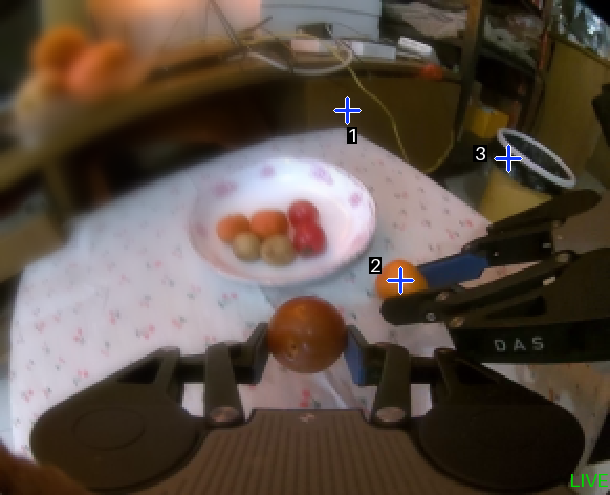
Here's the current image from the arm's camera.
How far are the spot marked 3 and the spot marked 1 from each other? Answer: 41.6 centimetres
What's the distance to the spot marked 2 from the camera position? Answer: 16.6 centimetres
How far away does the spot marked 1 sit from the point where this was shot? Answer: 45.2 centimetres
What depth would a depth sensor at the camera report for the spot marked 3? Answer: 52.0 centimetres
